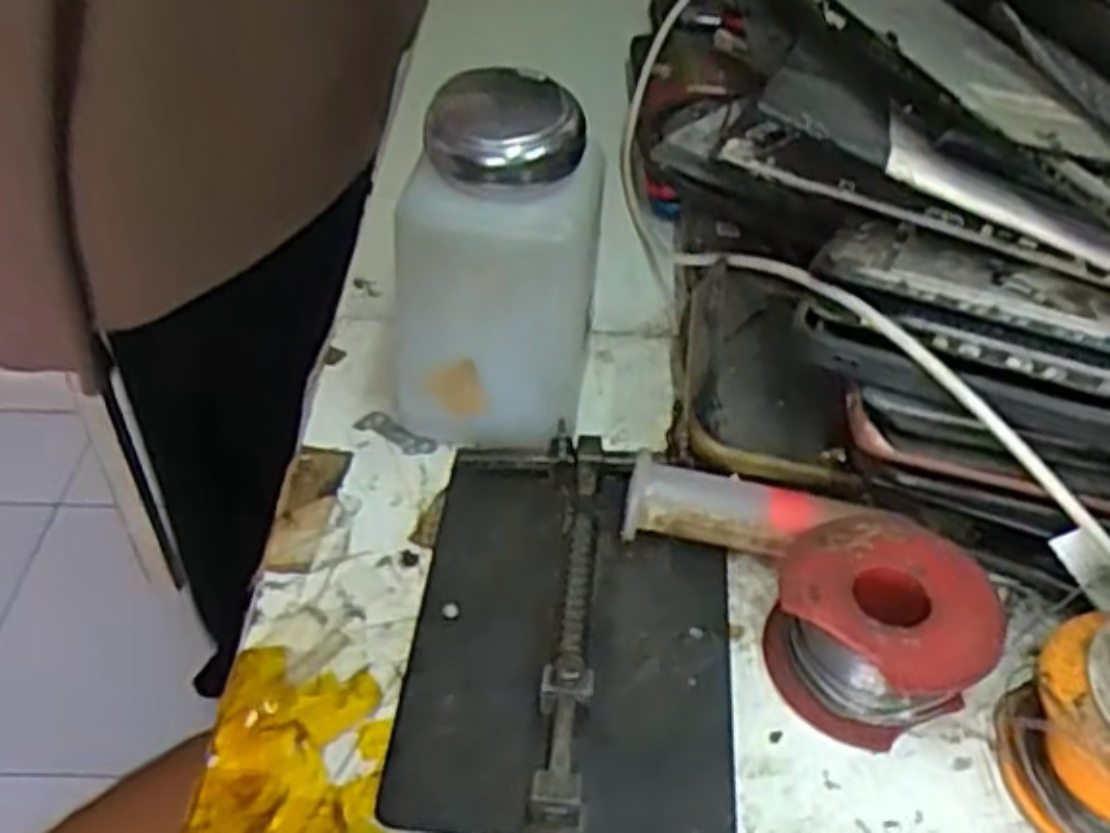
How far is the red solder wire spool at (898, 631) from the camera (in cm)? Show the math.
Endpoints: (763, 631), (1007, 631)
Physical size ≈ 6.0 cm
Apparent size = 1007 − 763 = 244 px
Focal length ≈ 1080 px
Distance = focal length × physical size ÷ apparent size = 1080 × 6.0 ÷ 244 = 26.6 cm
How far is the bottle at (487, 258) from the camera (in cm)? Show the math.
Endpoints: (511, 67), (478, 447)
Physical size ≈ 10.7 cm
Apparent size = √((511 − 478)² + (447 − 67)²) = 381 px
Distance = focal length × physical size ÷ apparent size = 1080 × 10.7 ÷ 381 = 30.3 cm
